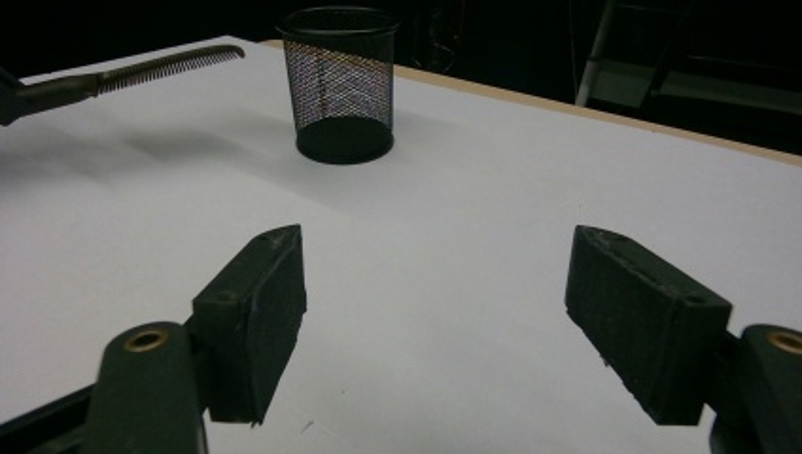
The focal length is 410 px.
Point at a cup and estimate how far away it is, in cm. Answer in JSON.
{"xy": [337, 38], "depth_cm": 26.4}
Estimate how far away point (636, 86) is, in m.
1.444
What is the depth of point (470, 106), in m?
0.424
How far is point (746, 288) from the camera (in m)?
0.225
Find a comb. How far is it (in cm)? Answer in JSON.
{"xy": [25, 99], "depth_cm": 27.8}
